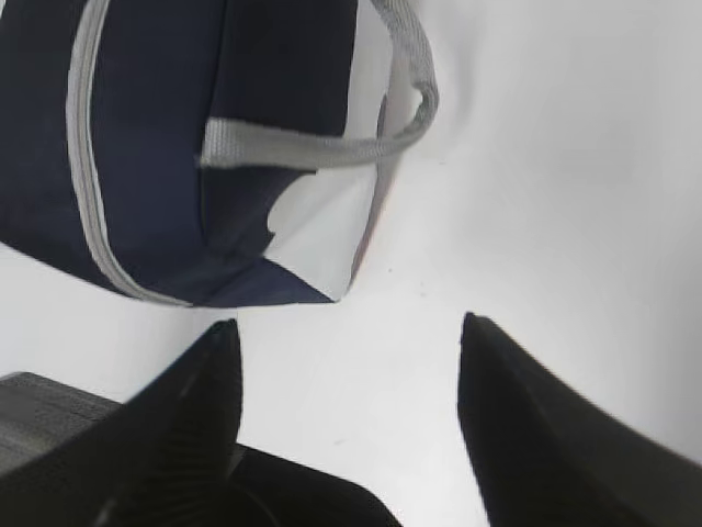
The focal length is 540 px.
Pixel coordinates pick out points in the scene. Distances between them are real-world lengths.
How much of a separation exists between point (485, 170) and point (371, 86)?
0.102 metres

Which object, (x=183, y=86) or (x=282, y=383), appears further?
(x=282, y=383)

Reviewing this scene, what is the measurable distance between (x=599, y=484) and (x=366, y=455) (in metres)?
0.347

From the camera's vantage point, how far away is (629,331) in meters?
0.348

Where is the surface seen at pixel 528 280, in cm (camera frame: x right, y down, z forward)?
(11.9, 2.5, 36.9)

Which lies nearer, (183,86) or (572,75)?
(183,86)

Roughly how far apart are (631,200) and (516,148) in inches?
3.21

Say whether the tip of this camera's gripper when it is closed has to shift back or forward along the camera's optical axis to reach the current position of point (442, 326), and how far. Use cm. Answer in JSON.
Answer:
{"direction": "forward", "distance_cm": 26.1}

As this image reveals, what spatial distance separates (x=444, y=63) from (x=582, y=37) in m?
0.095

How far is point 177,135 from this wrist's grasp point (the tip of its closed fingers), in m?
0.119

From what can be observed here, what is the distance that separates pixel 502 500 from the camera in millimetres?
94

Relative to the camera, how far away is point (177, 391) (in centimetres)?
8.7

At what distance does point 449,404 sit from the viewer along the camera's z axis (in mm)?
375

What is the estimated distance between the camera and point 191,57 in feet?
0.656

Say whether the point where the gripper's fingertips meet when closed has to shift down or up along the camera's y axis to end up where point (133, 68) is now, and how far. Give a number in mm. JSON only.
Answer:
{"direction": "up", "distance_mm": 90}

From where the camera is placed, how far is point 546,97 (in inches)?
14.88

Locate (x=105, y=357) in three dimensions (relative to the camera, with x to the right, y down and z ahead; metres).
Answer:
(-0.209, 0.096, 0.457)

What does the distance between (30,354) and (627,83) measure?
20.64 inches

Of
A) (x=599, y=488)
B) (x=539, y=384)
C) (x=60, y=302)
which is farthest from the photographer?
(x=60, y=302)

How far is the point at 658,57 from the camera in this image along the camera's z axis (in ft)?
1.181

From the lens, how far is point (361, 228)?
0.404 m

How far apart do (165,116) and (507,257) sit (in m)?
0.256

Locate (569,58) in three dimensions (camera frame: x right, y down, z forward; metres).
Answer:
(0.150, -0.128, 0.376)

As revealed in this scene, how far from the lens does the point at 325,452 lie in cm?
39.5

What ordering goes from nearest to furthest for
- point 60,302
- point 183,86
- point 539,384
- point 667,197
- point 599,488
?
1. point 599,488
2. point 539,384
3. point 183,86
4. point 667,197
5. point 60,302

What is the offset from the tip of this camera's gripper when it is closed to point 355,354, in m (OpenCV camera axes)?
(0.003, 0.056, 0.277)
